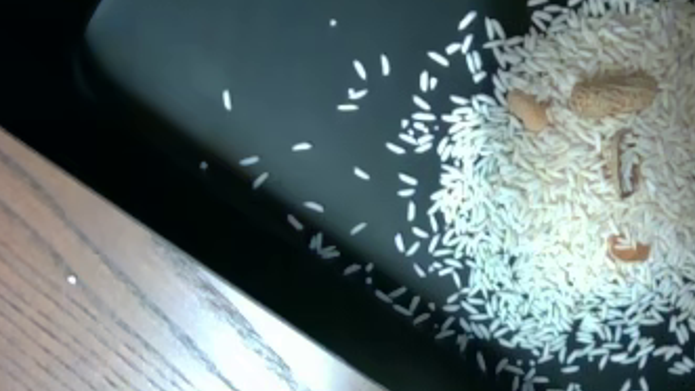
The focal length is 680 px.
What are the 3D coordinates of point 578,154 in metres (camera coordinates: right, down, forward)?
(0.073, -0.013, 0.210)

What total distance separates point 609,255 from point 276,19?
0.131m

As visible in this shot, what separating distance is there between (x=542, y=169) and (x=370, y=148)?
56 millimetres

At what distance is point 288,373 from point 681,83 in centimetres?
16.5

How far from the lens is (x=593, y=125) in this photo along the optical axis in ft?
0.680

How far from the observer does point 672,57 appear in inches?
7.94

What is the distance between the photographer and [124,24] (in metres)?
0.235

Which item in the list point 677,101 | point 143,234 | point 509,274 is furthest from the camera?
point 143,234

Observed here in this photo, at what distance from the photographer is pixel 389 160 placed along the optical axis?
0.227 metres

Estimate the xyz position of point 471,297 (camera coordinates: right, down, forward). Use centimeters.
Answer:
(4.3, 3.5, 22.9)

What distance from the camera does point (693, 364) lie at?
220 millimetres

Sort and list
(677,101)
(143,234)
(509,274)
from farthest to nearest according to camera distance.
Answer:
(143,234) > (509,274) > (677,101)

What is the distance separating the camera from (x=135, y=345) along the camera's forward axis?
25.4 centimetres

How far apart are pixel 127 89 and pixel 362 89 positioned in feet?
0.248

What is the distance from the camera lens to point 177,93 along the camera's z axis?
23.6 centimetres

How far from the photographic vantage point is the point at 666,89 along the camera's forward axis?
202 mm

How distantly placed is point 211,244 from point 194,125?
0.150 feet

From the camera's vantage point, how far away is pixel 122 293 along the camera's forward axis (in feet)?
0.826

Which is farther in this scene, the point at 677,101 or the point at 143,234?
the point at 143,234

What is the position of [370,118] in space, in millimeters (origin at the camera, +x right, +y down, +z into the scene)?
(8, -24, 226)

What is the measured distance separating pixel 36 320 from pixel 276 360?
0.277ft

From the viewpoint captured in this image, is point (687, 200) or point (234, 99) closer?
point (687, 200)

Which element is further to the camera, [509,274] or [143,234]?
[143,234]
